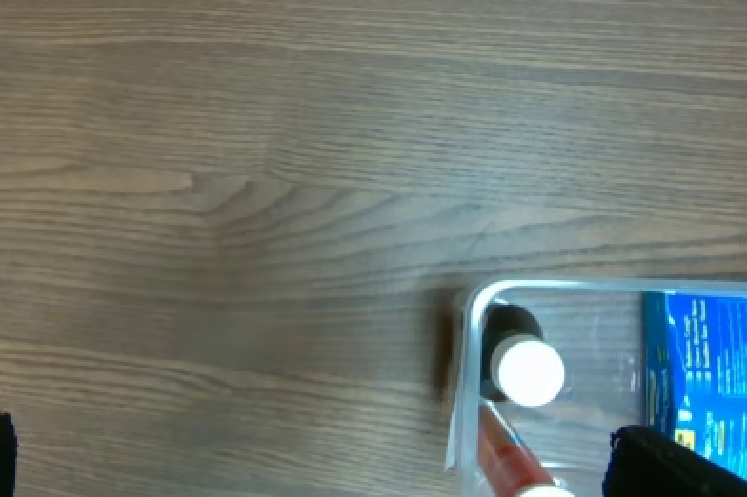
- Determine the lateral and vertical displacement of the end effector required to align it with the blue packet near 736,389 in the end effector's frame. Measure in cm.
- right 24.1 centimeters; down 16.1 centimeters
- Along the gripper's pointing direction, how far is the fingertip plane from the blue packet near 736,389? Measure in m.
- roughly 0.201 meters
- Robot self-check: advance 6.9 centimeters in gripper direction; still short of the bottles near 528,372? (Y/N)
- Y
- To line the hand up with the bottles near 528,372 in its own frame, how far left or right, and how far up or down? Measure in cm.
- right 9.9 centimeters; down 10.8 centimeters
